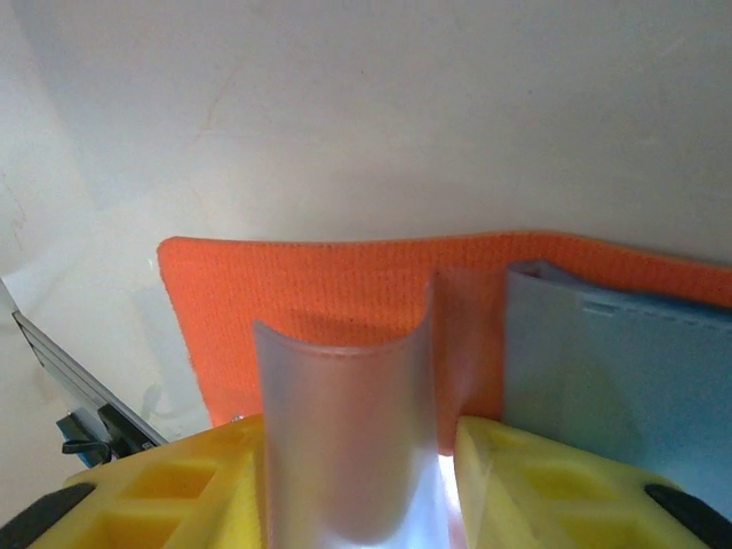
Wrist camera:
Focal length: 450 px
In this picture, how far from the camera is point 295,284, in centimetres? Approximately 10.5 centimetres.
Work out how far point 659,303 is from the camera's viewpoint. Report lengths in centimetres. Approximately 6.2 centimetres.
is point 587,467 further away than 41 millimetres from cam Yes.
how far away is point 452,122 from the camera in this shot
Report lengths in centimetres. Approximately 7.3 centimetres.
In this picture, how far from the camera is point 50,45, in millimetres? Approximately 150 millimetres.
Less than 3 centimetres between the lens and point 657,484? No.
